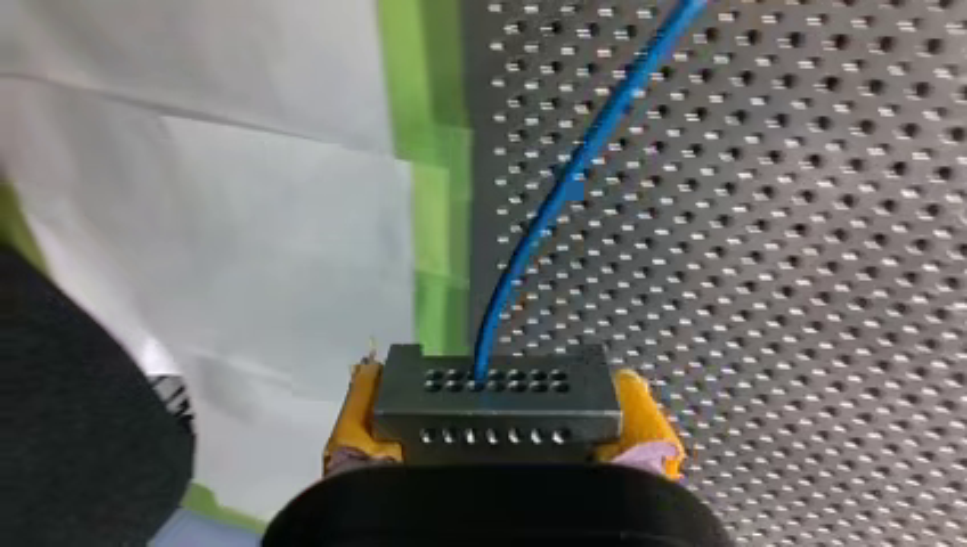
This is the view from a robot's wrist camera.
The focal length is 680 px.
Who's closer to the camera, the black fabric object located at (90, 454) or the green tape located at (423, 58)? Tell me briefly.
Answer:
The green tape is in front.
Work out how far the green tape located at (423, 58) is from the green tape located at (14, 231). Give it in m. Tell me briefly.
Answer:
Straight line: 0.453 metres.
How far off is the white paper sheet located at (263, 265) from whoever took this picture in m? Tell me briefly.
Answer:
The white paper sheet located at (263, 265) sits about 0.546 metres away.
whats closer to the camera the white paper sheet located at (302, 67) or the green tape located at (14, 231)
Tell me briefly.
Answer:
I'd say the white paper sheet.
